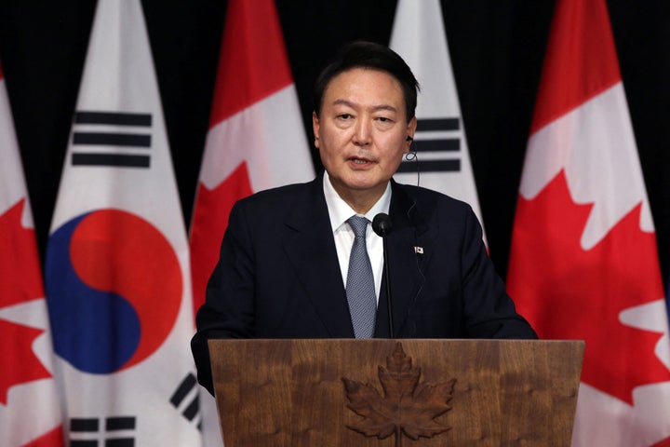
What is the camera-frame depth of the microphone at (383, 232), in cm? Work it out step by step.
Edges: (384, 212), (388, 337)
Physical size across the view ≈ 19.6 cm
Apparent size = √((388 − 384)² + (337 − 212)²) = 125 px
Focal length ≈ 6120 px
Distance = focal length × physical size / apparent size = 6120 × 19.6 / 125 = 959.6 cm
